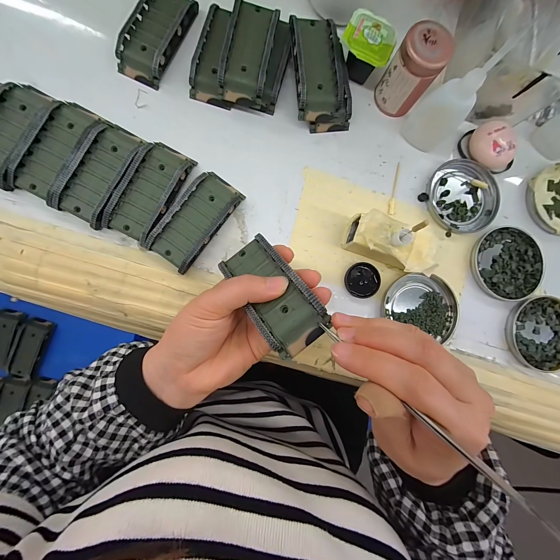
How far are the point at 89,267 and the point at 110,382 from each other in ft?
0.36

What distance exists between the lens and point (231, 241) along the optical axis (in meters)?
0.27

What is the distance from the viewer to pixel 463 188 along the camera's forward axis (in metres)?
0.30

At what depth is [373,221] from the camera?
0.24 meters

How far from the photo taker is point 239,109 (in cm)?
28.0

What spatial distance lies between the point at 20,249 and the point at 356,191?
0.33m

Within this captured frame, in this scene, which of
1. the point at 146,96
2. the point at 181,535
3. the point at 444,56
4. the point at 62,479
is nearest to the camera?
the point at 181,535

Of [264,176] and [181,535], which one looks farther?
[264,176]

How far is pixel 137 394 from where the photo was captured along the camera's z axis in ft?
0.69

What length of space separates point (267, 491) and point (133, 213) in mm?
252

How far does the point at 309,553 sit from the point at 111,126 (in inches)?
14.65

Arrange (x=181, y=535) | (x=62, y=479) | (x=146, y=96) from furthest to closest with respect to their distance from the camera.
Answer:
(x=146, y=96) → (x=62, y=479) → (x=181, y=535)

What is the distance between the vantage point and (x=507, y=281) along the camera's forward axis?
0.29 metres

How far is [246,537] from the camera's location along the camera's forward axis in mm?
160

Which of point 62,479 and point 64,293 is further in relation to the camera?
point 64,293

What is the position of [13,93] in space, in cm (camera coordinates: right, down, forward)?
(-24.7, -17.2, 24.8)

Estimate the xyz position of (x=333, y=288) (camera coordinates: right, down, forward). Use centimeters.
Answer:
(5.5, 0.9, 27.5)

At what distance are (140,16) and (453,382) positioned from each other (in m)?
0.40

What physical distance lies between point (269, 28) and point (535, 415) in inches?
18.80

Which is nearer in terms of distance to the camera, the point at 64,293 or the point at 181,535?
the point at 181,535

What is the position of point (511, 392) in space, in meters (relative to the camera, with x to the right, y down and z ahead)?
(0.239, 0.117, 0.277)

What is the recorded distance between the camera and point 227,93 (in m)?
0.26

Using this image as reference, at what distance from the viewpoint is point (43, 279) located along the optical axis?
0.804ft
